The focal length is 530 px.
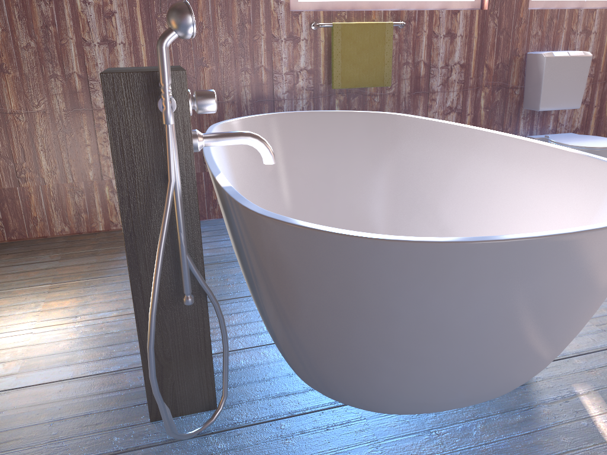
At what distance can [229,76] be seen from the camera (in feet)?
9.72

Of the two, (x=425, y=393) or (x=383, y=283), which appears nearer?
(x=383, y=283)

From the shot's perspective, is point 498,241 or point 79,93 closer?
point 498,241

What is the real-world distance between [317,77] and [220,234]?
3.56ft

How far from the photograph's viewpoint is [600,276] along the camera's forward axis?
1.15 m

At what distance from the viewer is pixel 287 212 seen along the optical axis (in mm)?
2713

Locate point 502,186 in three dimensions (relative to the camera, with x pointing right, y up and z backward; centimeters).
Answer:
(76, 16, -201)

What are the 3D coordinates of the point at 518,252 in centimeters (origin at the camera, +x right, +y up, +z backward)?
(41, -5, -101)

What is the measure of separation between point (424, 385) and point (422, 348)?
16cm

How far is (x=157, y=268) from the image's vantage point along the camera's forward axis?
1225 millimetres

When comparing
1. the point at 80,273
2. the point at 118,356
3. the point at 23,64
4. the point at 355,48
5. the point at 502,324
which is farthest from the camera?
the point at 355,48

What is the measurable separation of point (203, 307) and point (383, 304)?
1.79ft

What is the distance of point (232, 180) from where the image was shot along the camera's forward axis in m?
2.42

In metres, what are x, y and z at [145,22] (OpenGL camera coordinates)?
(-0.83, 1.08, -2.76)

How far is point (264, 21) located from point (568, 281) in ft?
7.68

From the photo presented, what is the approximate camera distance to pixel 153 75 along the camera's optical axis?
1203 mm

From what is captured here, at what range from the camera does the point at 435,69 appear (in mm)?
3277

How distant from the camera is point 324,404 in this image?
155 centimetres

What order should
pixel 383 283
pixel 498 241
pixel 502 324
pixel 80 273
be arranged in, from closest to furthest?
pixel 498 241
pixel 383 283
pixel 502 324
pixel 80 273

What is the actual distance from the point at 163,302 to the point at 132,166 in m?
0.37

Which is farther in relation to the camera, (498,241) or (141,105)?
(141,105)

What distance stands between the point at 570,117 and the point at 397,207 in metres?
1.87

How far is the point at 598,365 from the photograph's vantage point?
1.70 meters
